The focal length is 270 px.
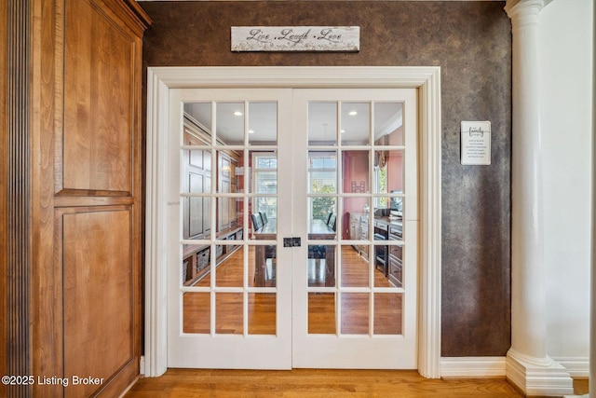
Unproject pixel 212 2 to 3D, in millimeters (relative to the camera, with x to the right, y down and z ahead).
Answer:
(-582, -1341, 1842)

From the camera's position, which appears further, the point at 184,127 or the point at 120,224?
the point at 184,127

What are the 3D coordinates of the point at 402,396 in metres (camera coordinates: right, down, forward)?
(0.64, 1.21, 1.66)

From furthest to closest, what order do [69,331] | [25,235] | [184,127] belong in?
[184,127] → [69,331] → [25,235]

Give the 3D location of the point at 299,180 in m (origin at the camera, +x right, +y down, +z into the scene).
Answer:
(0.01, -0.13, 1.92)

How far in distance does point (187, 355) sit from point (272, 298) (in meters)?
0.71

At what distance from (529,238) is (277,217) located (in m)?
1.66

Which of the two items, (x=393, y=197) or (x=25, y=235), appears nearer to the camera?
(x=25, y=235)

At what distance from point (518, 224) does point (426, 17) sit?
152 centimetres

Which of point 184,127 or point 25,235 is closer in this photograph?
point 25,235

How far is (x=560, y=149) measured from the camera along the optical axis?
6.07 ft

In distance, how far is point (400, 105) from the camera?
6.34 feet

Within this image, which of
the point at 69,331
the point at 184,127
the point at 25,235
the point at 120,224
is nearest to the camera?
the point at 25,235

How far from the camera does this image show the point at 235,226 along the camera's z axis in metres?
1.93

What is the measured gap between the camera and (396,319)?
203 centimetres

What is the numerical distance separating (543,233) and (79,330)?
2.76 meters

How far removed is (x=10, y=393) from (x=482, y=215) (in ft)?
8.66

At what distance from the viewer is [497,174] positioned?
1.85m

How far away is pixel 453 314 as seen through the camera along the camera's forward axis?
1857 millimetres

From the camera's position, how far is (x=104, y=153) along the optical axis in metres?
1.52

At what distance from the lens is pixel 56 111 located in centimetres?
121

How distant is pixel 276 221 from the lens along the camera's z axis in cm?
193

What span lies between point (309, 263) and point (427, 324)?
91cm
